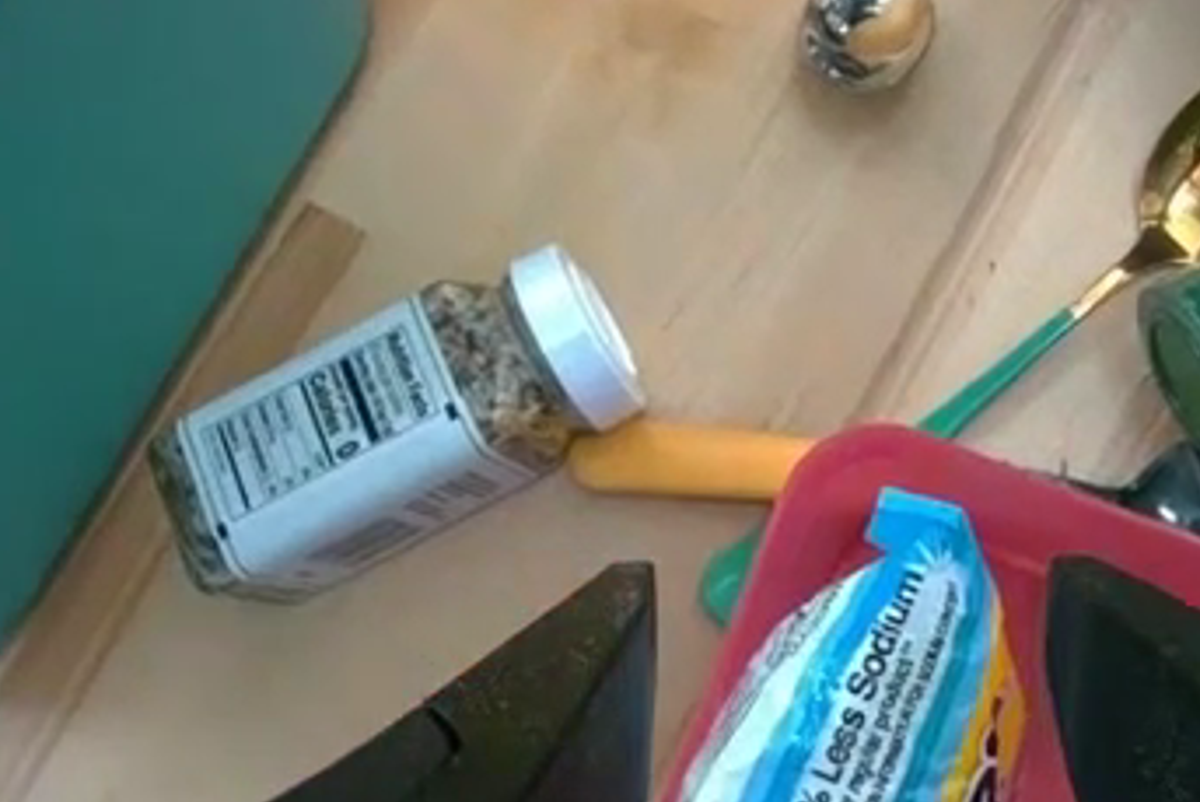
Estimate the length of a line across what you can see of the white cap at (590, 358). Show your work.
True size ≈ 4.2 cm
Endpoints: (535, 254), (622, 418)
Apparent size = √((622 - 535)² + (418 - 254)²) = 186 px
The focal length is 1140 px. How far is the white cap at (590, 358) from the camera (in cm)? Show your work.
Distance from the camera = focal length × true size / apparent size = 1140 × 4.2 / 186 = 25.7 cm
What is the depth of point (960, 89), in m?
0.30
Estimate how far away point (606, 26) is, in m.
0.31
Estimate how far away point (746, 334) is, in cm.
28.9
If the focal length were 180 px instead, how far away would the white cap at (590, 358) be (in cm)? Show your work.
Distance from the camera = focal length × true size / apparent size = 180 × 4.2 / 186 = 4.1 cm
